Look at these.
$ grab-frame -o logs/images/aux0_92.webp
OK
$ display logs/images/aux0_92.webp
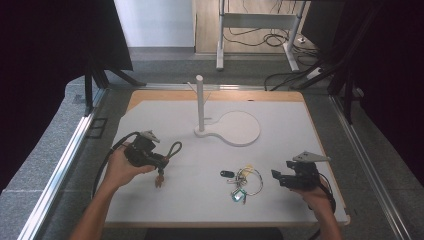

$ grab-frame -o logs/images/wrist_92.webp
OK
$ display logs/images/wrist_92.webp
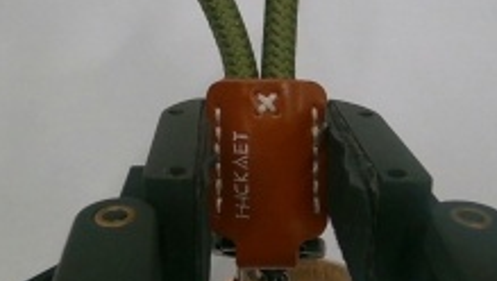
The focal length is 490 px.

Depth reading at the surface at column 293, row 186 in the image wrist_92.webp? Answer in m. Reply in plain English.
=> Along the camera's viewing axis, the surface at column 293, row 186 in the image wrist_92.webp is 0.097 m out.
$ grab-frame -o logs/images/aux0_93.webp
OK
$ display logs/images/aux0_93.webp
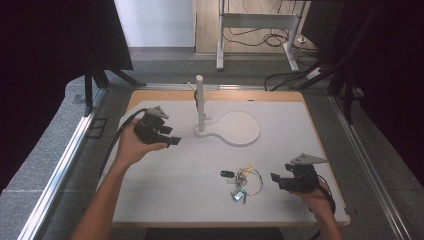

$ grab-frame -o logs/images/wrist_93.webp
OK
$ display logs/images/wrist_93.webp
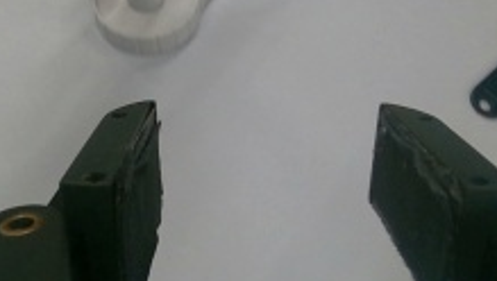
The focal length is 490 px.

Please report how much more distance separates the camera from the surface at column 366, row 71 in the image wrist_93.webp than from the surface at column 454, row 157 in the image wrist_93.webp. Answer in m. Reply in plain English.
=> The front-to-back separation from the surface at column 454, row 157 in the image wrist_93.webp back to the surface at column 366, row 71 in the image wrist_93.webp is 0.188 m.
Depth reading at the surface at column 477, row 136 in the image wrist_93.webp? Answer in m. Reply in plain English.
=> The distance from the camera to the surface at column 477, row 136 in the image wrist_93.webp comes out to 0.264 m.
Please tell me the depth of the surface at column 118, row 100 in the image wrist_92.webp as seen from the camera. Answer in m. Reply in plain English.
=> The distance between the lens and the surface at column 118, row 100 in the image wrist_92.webp is 0.189 m.
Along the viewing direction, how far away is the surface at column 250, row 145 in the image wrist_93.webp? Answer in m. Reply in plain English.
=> Along the camera's viewing axis, the surface at column 250, row 145 in the image wrist_93.webp is 0.253 m out.
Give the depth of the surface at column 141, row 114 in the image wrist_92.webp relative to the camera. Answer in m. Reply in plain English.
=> In camera coordinates, the surface at column 141, row 114 in the image wrist_92.webp has a depth of 0.189 m.
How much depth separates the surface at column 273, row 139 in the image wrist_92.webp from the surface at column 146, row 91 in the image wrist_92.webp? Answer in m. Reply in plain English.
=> The distance from the camera to the surface at column 146, row 91 in the image wrist_92.webp exceeds that to the surface at column 273, row 139 in the image wrist_92.webp by 0.095 m.
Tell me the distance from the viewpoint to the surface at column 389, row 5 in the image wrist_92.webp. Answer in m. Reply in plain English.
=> The surface at column 389, row 5 in the image wrist_92.webp is at a depth of 0.216 m.
